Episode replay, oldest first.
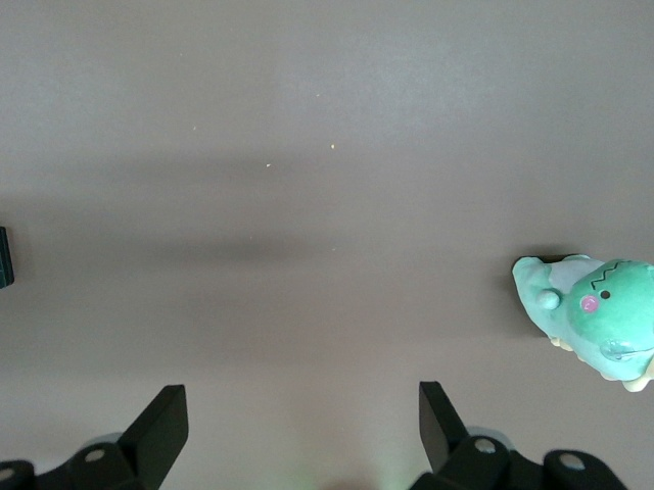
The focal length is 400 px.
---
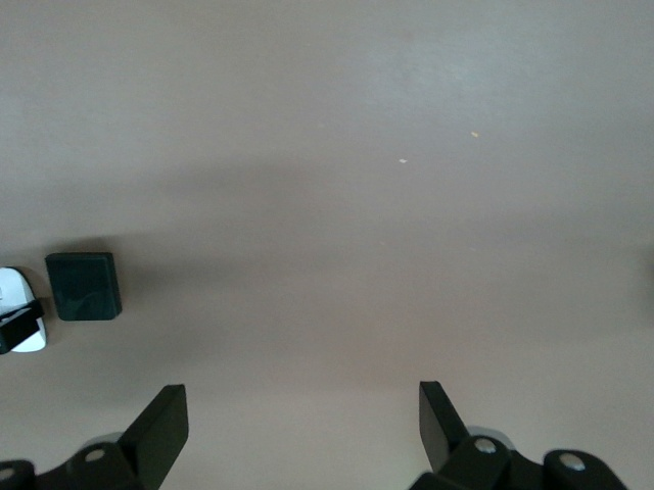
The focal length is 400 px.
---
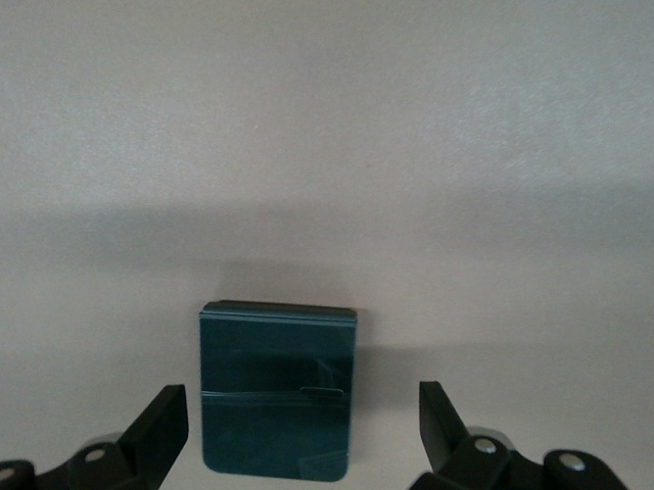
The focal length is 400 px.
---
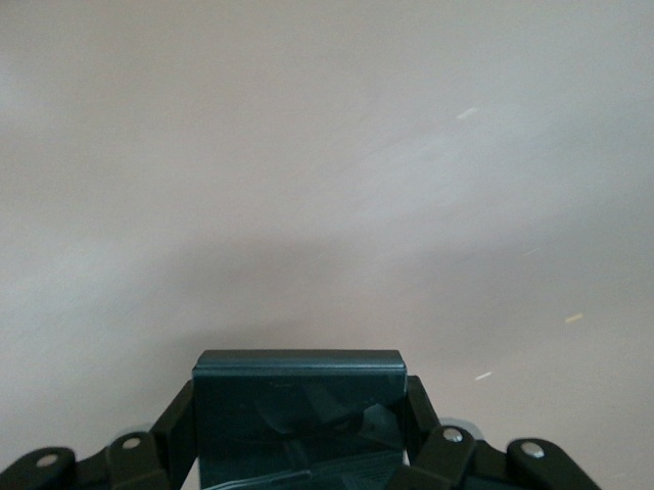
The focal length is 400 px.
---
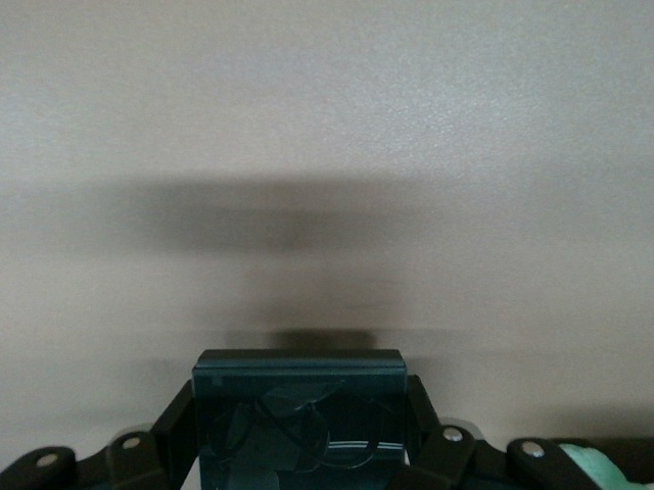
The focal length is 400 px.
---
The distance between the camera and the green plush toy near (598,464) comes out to 15.6 centimetres.
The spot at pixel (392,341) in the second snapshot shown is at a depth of 50.7 centimetres.
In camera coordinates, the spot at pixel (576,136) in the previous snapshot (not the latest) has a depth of 29.7 centimetres.
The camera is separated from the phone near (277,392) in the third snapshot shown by 17.8 centimetres.
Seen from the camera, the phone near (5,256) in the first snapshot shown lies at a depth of 51.6 centimetres.
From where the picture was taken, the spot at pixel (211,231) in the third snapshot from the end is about 18.6 centimetres away.
